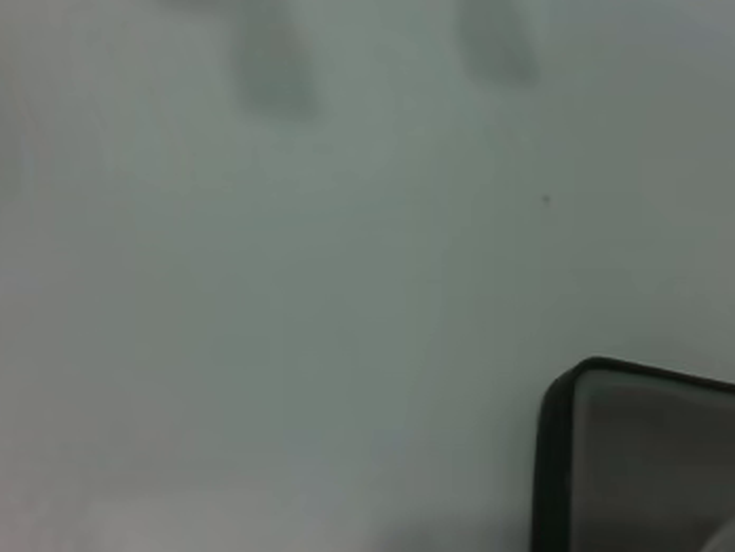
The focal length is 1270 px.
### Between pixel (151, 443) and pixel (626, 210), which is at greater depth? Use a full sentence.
Comparing how far pixel (151, 443) and pixel (626, 210) are from the camera, the farther is pixel (626, 210).

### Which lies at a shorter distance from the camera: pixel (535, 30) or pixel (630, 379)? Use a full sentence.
Looking at pixel (535, 30) and pixel (630, 379), the camera sits closer to pixel (630, 379).

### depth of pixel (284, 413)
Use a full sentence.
The depth of pixel (284, 413) is 24.8 centimeters.

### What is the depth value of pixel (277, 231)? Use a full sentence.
Along the camera's viewing axis, pixel (277, 231) is 26.1 centimeters out.

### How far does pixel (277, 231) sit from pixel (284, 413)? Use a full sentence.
Pixel (277, 231) lies at a distance from pixel (284, 413) of about 3.8 centimeters.

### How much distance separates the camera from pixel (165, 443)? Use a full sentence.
The z-distance from the camera to pixel (165, 443) is 24.0 centimeters.

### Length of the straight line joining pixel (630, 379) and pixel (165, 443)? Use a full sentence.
The distance from pixel (630, 379) to pixel (165, 443) is 9.1 centimeters.

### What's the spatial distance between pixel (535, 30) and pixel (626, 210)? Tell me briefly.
Straight-line distance, pixel (535, 30) to pixel (626, 210): 4.8 centimeters.

